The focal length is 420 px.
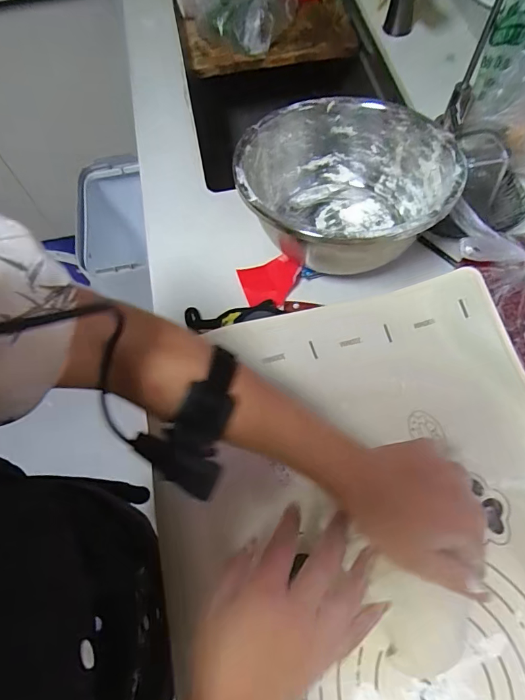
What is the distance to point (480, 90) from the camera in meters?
0.56

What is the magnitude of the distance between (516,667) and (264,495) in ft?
0.87

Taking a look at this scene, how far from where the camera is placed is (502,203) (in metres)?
0.57

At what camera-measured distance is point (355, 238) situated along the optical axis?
0.42 metres

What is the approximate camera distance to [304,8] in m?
0.87

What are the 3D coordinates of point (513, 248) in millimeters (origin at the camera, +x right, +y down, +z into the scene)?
(287, -116, 485)

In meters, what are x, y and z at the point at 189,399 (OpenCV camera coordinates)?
(-0.053, 0.036, 0.306)

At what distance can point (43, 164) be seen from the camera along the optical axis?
1.21 meters

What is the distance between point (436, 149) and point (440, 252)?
12.3cm

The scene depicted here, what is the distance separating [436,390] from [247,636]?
0.33m

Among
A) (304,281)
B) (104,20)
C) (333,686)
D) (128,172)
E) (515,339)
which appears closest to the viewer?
(333,686)

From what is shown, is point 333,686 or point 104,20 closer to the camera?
point 333,686

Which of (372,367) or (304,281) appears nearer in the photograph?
(372,367)

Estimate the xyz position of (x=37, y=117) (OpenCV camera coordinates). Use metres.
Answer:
(-0.585, -0.606, 1.100)

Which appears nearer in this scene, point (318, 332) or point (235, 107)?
point (318, 332)

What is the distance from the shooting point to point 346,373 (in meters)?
0.49

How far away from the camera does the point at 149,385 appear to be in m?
0.31

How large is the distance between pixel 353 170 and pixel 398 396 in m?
0.34

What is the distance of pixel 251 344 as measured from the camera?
47.8cm

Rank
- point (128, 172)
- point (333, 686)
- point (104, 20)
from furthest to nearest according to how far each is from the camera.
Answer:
point (104, 20) > point (128, 172) > point (333, 686)

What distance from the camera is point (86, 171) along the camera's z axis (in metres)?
0.76

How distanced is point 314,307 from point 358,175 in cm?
23.9

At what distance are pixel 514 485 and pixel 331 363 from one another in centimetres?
22.5
